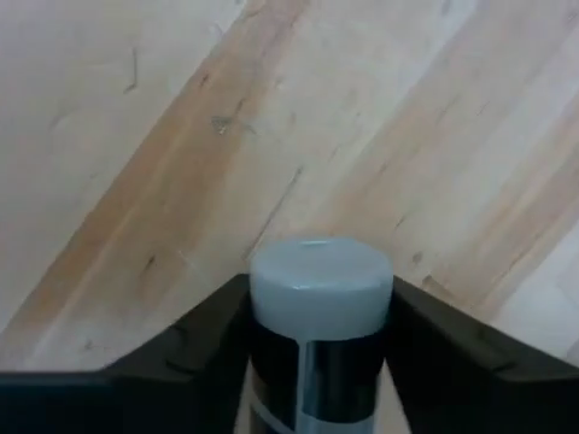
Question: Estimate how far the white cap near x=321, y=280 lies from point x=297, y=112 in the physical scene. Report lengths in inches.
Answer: around 1.7 inches

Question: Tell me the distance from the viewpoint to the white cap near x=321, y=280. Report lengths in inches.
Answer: around 3.3 inches

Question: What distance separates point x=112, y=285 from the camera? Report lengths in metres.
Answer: around 0.097 metres

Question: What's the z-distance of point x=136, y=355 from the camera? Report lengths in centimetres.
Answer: around 6.1 centimetres

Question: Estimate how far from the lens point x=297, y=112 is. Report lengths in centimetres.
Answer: around 9.8 centimetres

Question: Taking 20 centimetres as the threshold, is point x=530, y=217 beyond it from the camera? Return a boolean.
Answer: false

